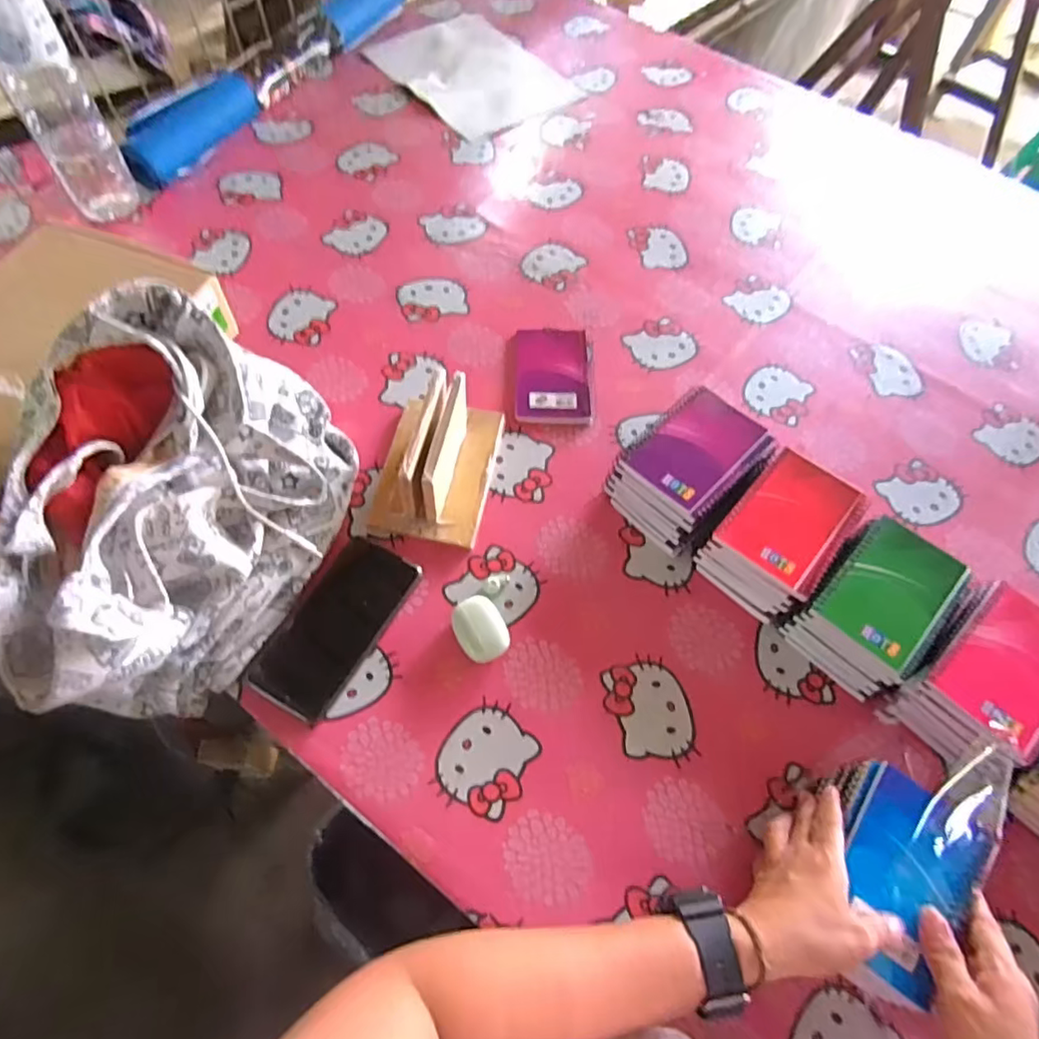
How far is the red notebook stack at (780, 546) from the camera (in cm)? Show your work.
Edges: (830, 473), (737, 604)
Actual span ≈ 15.0 cm
Span in the image = √((830 - 737)² + (604 - 473)²) = 161 px
Focal length ≈ 580 px
Depth = focal length · actual span / span in the image = 580 · 15.0 / 161 = 54.0 cm
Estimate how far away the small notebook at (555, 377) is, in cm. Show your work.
Edges: (548, 328), (548, 426)
Actual span ≈ 10.8 cm
Span in the image = 426 - 328 = 98 px
Depth = focal length · actual span / span in the image = 580 · 10.8 / 98 = 63.9 cm
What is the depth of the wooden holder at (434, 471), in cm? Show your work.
Edges: (461, 372), (416, 539)
Actual span ≈ 16.5 cm
Span in the image = √((461 - 416)² + (539 - 372)²) = 173 px
Depth = focal length · actual span / span in the image = 580 · 16.5 / 173 = 55.3 cm
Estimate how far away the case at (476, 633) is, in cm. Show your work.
Edges: (465, 599), (495, 661)
Actual span ≈ 6.1 cm
Span in the image = √((495 - 465)² + (661 - 599)²) = 69 px
Depth = focal length · actual span / span in the image = 580 · 6.1 / 69 = 51.3 cm
